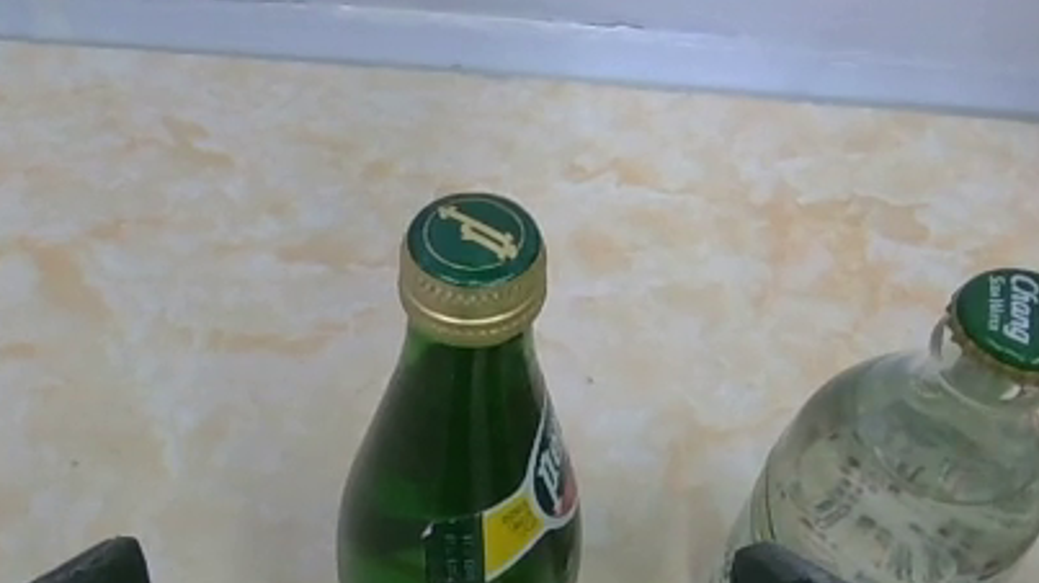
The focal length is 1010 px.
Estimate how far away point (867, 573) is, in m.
0.240
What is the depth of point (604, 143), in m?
0.481
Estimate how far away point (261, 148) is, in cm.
47.8
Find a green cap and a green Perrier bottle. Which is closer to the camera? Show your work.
Green cap: pixel (1019, 318), depth ≈ 19.9 cm
Green Perrier bottle: pixel (457, 506), depth ≈ 22.5 cm
Comparison: 19.9 < 22.5
Closer to the camera: green cap
